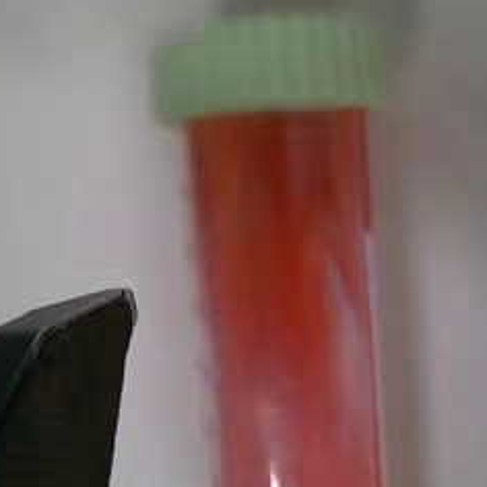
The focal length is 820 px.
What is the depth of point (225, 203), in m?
0.113
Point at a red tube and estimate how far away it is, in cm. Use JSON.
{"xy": [283, 219], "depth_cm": 11.2}
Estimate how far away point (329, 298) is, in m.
0.116
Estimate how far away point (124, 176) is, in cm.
13.4
